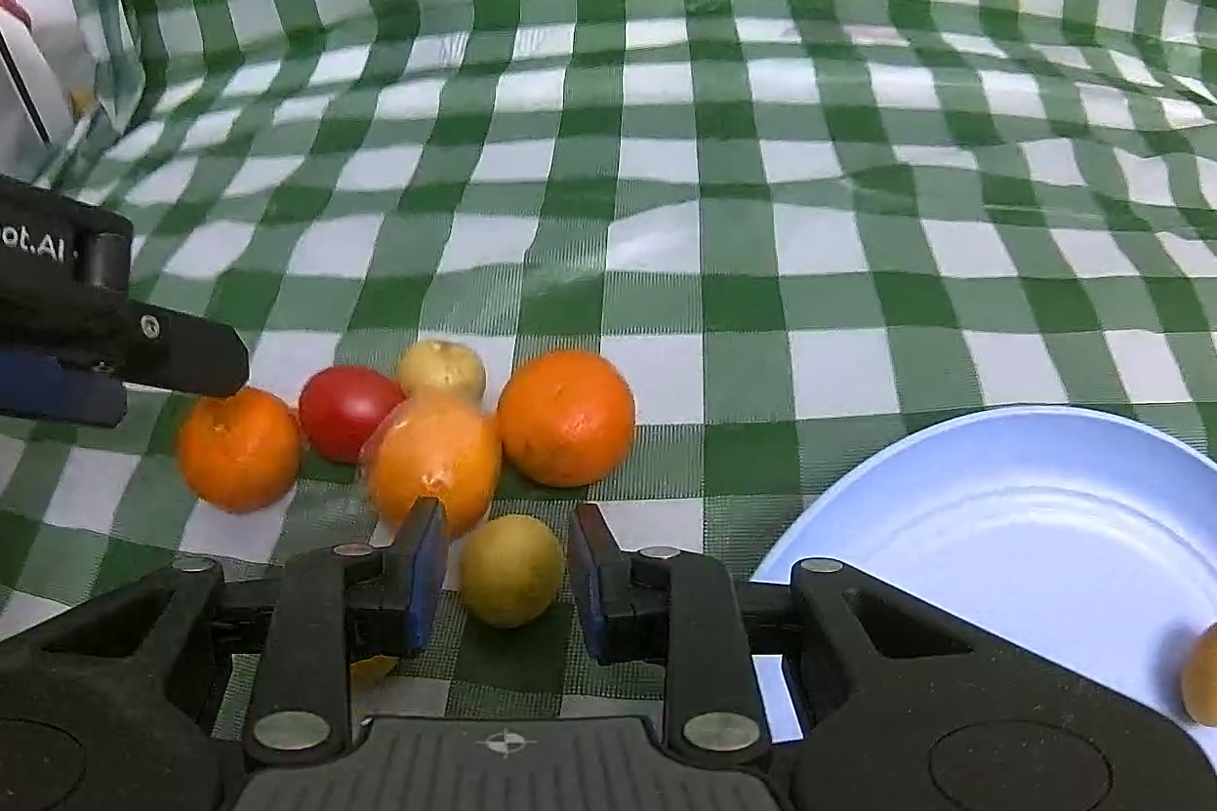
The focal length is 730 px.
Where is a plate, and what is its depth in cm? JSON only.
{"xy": [1075, 532], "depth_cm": 15.0}
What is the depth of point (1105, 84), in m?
0.278
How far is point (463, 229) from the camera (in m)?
0.275
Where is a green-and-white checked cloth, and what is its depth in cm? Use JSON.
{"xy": [836, 60], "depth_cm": 31.3}
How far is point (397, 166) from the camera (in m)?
0.315
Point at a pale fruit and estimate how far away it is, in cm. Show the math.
Location: (511, 558)
Endpoints: (511, 514), (511, 627)
Size in pixels = 627 − 514 = 113 px
Physical size ≈ 2.8 cm
Depth = focal length × physical size / size in pixels = 730 × 2.8 / 113 = 18.1 cm
